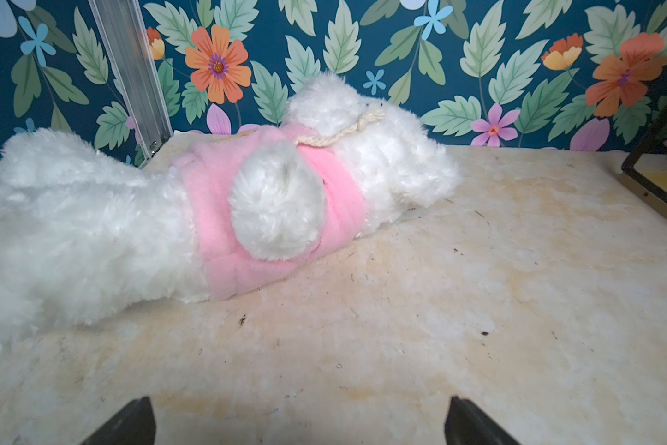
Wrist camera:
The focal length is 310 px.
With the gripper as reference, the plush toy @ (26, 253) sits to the left.
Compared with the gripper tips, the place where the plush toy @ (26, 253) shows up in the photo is higher.
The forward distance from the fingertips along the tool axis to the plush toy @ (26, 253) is 1.8in.
